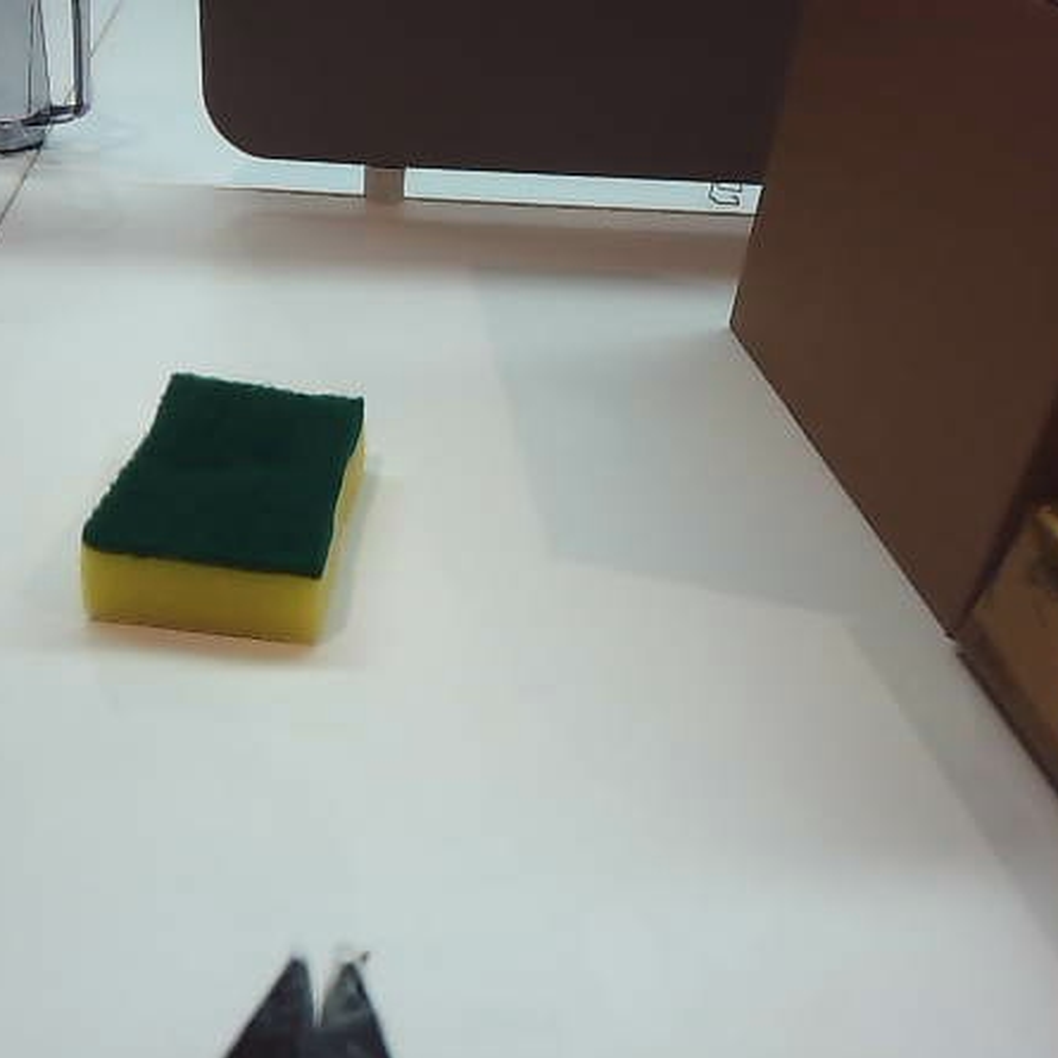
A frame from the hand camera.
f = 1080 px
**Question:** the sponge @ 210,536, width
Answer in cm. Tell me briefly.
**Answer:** Edge to edge, the sponge @ 210,536 spans 7.0 centimeters.

